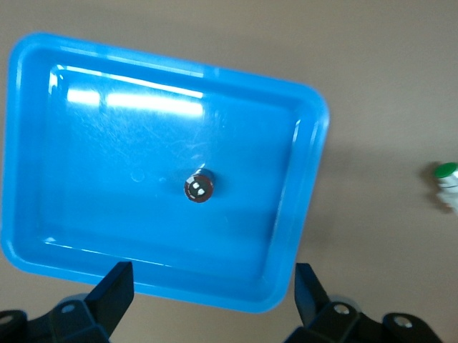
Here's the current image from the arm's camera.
- Point the gripper at the blue tray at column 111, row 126: going by the camera picture, up or down?
- Up
- Would the gripper have to move left or right to meet the blue tray?
- Left
- how far till the fingertips are even with the blue tray
[cm]
- 16.3 centimetres
